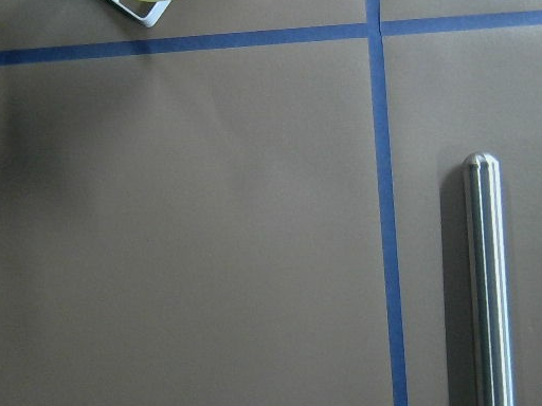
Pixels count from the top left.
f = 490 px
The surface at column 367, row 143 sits 335 millimeters from the camera.
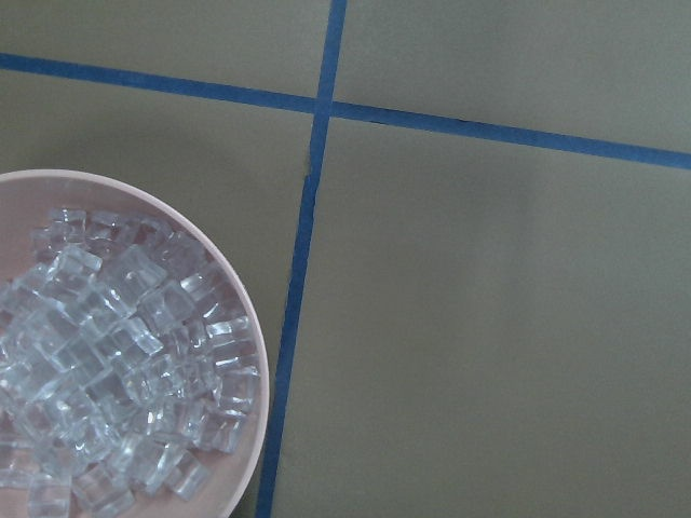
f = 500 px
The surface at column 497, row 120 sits 322 millimeters from the camera.
